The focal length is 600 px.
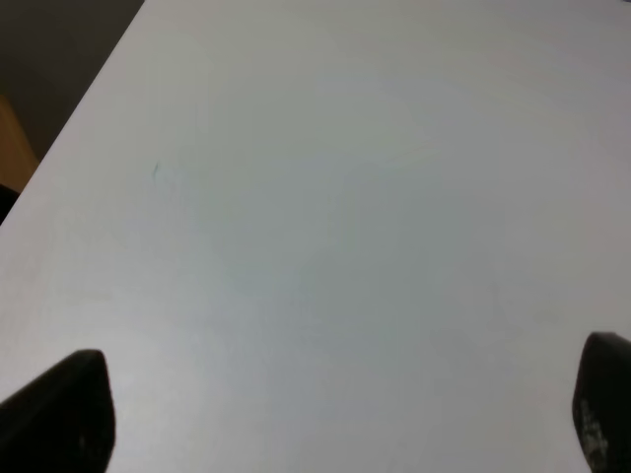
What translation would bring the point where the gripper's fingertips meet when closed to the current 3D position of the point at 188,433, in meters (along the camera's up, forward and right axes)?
(-0.061, 0.161, -0.066)

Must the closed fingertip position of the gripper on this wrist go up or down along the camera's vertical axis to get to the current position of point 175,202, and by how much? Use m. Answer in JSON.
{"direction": "up", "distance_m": 0.052}

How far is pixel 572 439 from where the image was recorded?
1.020 ft

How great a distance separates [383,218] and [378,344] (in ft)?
0.289

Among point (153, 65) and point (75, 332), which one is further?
point (153, 65)

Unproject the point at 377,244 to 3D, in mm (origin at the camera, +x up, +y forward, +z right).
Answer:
(-3, 367, 35)

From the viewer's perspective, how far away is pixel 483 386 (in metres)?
0.323

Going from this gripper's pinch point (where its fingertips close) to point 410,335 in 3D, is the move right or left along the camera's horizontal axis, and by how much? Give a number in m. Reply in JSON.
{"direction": "right", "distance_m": 0.047}

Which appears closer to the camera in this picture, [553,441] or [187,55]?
[553,441]

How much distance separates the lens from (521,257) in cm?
37.7

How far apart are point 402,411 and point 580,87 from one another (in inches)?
12.66

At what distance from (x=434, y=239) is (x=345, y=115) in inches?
4.61

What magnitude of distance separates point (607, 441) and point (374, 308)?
0.231 metres

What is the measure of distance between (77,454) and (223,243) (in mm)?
243

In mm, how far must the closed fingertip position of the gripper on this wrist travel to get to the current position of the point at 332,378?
194

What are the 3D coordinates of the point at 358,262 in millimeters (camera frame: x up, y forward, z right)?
(-14, 358, 23)

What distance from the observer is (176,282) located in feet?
1.079

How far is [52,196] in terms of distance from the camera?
34.8 centimetres

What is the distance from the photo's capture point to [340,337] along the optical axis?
32.7 centimetres

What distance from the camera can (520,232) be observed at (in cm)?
38.8

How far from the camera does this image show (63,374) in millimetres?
108

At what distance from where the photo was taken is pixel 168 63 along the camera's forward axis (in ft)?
1.419

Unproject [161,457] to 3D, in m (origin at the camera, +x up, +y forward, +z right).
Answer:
(-0.100, 0.277, -0.073)

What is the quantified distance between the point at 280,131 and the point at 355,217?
0.084 metres
